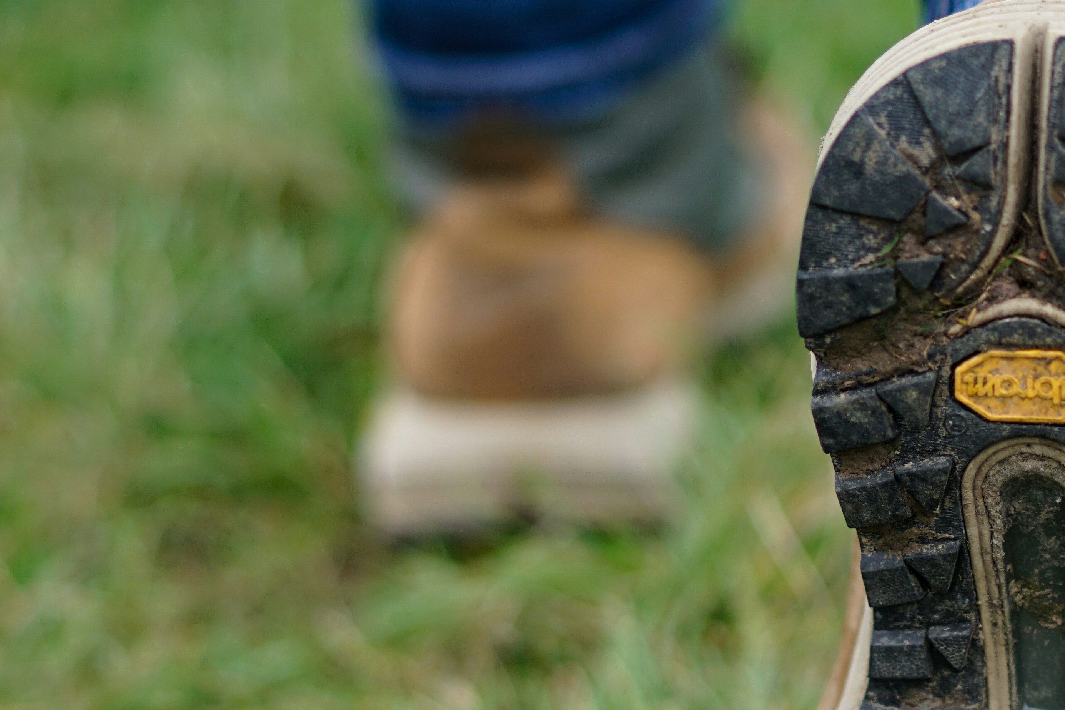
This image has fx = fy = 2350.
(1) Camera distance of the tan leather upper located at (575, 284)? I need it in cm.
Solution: 72.9 cm
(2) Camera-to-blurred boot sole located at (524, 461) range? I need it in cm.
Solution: 73.5 cm
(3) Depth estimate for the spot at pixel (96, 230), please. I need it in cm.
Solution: 91.1 cm
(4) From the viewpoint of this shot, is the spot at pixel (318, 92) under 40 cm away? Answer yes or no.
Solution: No
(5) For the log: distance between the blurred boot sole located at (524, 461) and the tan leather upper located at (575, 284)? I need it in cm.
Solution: 5.7 cm
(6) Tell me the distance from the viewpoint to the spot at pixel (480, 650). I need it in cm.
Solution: 68.6 cm
